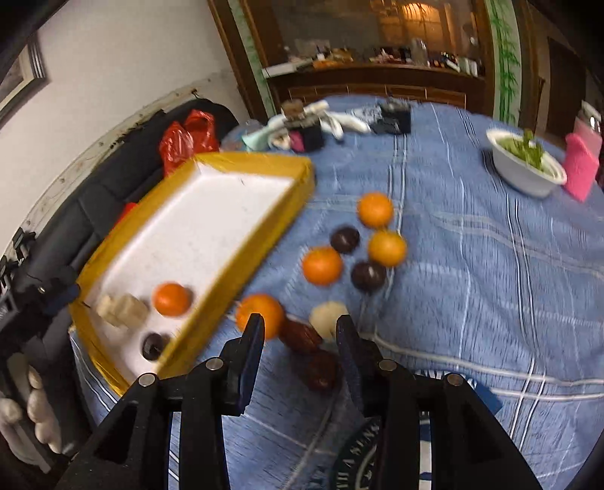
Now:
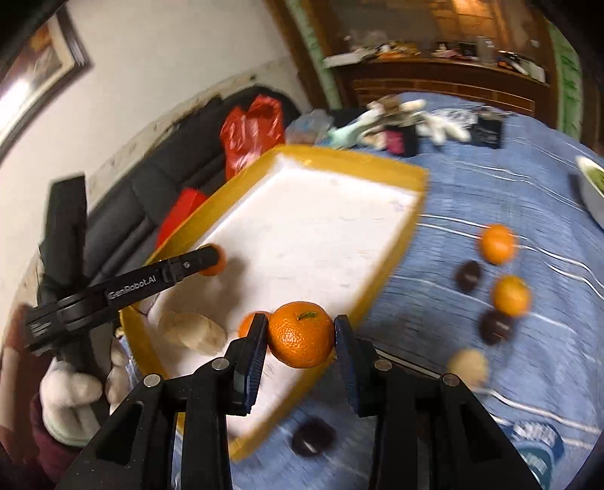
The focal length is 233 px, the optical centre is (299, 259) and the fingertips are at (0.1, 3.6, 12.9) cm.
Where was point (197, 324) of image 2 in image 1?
[125, 302]
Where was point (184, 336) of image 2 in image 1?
[116, 313]
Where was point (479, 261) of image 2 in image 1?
[357, 227]
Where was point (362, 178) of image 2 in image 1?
[263, 174]
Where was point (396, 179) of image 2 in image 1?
[287, 171]
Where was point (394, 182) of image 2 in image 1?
[285, 174]
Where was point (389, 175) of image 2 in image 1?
[283, 168]
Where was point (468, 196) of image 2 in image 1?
[358, 176]
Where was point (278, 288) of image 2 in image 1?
[186, 268]
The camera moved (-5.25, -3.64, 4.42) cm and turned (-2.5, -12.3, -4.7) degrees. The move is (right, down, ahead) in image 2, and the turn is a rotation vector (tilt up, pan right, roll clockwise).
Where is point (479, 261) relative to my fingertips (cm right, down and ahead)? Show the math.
Same point in image 1: (357, 227)
Lens distortion: too large to triangulate
Depth: about 16.5 cm
Right of the camera: about 16.4 cm
Down from the camera: about 0.1 cm
From the fingertips = (right, down, depth) - fingertips = (16.4, 0.1, 16.5) - (0.1, 3.6, 12.9) = (16.3, -3.5, 3.6) cm
Between the fingers? no
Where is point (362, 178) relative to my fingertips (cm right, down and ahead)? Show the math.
Same point in image 1: (263, 174)
Lens distortion: too large to triangulate
Depth: about 27.0 cm
Right of the camera: about 8.0 cm
Down from the camera: about -10.1 cm
From the fingertips = (right, down, depth) - fingertips = (8.0, -10.1, 27.0) - (0.1, 3.6, 12.9) = (7.9, -13.7, 14.1) cm
Between the fingers? no
